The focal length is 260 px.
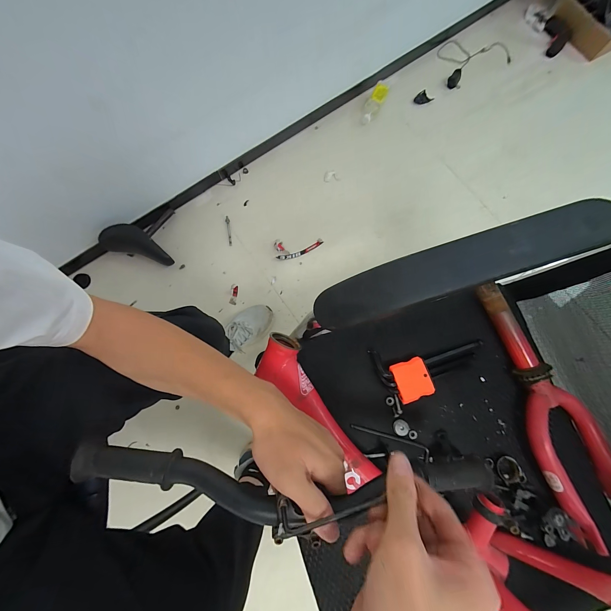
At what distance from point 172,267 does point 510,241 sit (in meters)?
0.935

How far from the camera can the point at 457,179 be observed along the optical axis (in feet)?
3.102

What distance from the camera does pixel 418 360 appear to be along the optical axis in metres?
0.384

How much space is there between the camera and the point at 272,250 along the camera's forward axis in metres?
0.908

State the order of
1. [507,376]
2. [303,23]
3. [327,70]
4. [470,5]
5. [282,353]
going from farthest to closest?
[470,5]
[327,70]
[303,23]
[507,376]
[282,353]

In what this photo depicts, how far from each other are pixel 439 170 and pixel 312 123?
0.510 m

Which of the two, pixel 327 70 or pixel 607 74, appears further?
pixel 607 74

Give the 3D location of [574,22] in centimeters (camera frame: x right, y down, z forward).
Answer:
(103.7, -109.4, 100.8)

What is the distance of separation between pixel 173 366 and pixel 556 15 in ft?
5.940

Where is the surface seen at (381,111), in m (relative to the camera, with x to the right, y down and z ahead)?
(0.291, -0.747, 1.004)

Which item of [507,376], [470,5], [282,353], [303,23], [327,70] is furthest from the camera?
[470,5]

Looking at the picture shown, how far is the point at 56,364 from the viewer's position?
0.360 meters

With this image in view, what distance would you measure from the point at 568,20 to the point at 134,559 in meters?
2.015

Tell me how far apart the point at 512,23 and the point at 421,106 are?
0.521m

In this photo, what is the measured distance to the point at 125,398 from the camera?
0.395 meters

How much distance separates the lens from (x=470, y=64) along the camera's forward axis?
1041 millimetres

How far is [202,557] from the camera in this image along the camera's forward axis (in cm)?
35.5

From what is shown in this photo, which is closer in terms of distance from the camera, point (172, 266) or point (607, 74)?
point (172, 266)

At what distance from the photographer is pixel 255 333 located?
0.810 metres

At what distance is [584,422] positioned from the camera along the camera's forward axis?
0.380 m

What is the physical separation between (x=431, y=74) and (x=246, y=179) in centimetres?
82.2

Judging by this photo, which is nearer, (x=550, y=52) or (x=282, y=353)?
(x=282, y=353)

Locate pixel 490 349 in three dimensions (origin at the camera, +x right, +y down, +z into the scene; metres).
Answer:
(0.287, 0.069, 0.406)
